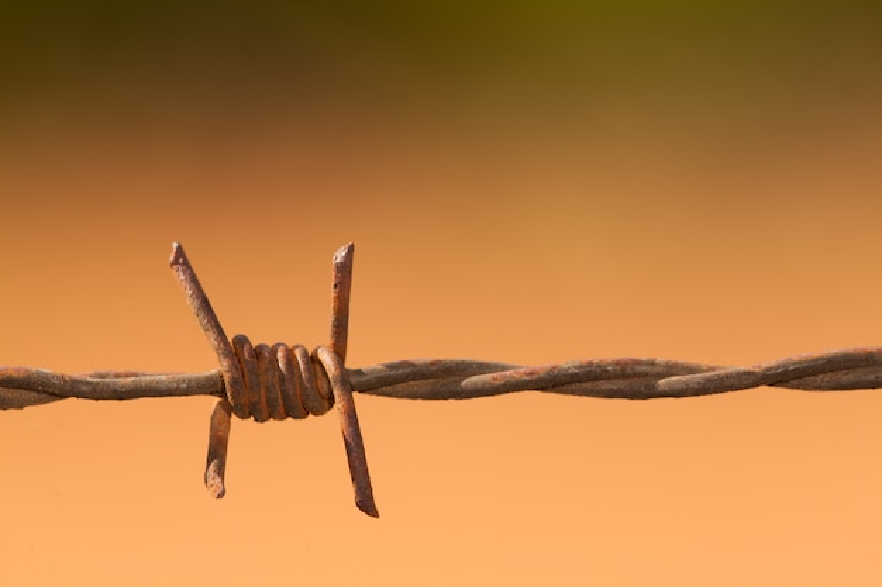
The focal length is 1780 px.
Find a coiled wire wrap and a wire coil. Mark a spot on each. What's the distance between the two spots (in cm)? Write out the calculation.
Coiled wire wrap: at (279, 380), depth ≈ 18.0 cm
Wire coil: at (278, 382), depth ≈ 18.0 cm
Difference across the image ≈ 0.0 cm
Depth difference = 18.0 - 18.0 = 0.0 cm
Straight-line distance = sqrt(difference across the image^2 + depth difference^2) = sqrt(0.0^2 + 0.0^2) = 0.0 cm
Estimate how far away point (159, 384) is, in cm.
18.0
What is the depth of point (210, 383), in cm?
18.0
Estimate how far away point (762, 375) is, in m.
0.185
